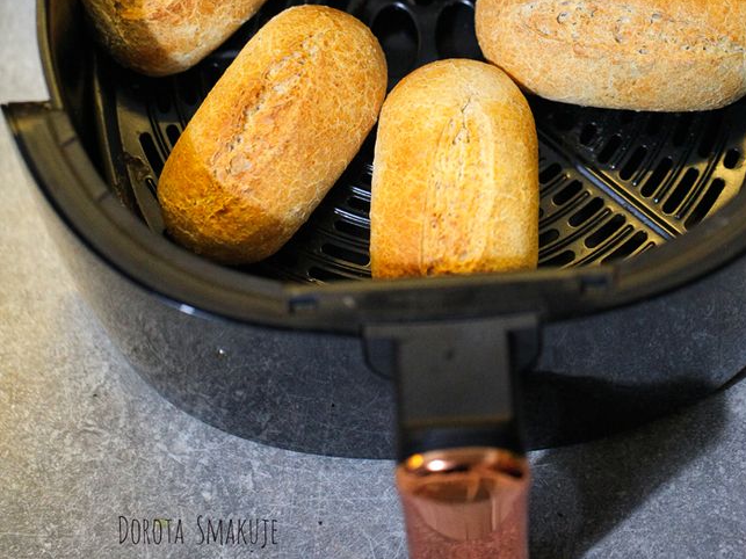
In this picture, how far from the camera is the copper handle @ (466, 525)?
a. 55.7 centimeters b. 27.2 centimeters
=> a. 55.7 centimeters
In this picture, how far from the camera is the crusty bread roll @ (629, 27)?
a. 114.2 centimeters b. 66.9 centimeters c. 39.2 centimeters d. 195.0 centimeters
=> b. 66.9 centimeters
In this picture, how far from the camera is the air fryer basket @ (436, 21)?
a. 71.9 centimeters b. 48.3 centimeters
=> a. 71.9 centimeters
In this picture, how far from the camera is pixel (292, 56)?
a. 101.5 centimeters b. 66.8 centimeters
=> b. 66.8 centimeters
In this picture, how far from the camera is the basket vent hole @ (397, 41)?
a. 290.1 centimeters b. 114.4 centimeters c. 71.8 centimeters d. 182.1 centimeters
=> c. 71.8 centimeters
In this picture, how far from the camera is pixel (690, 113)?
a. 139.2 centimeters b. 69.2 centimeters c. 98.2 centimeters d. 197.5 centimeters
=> b. 69.2 centimeters
